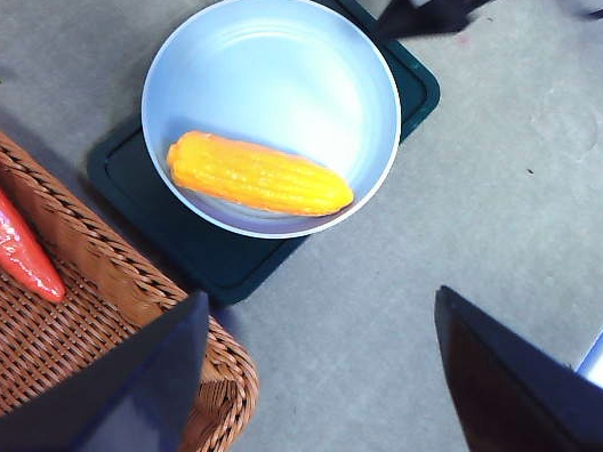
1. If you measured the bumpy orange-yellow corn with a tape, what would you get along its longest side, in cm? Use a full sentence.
At its longest, the bumpy orange-yellow corn measures roughly 14.1 cm.
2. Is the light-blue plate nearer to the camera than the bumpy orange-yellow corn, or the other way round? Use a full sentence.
Of the bumpy orange-yellow corn and the light-blue plate, the lower depth value goes to the bumpy orange-yellow corn.
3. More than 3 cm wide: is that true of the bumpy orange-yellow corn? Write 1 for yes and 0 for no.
1
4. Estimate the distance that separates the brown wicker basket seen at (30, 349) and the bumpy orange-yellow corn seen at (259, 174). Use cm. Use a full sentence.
The straight-line distance between the brown wicker basket and the bumpy orange-yellow corn is 19.6 cm.
